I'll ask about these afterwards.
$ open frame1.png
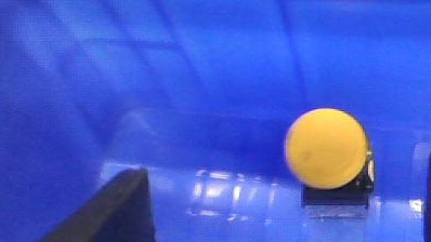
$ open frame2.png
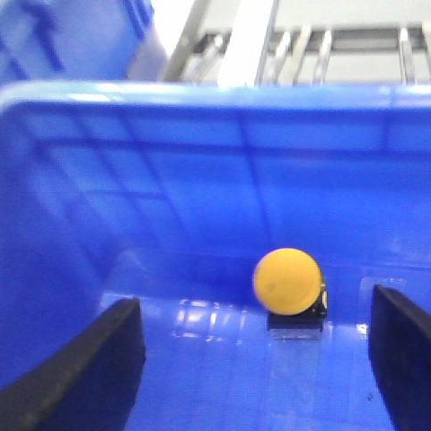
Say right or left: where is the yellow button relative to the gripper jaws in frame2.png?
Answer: right
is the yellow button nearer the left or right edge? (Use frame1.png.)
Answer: right
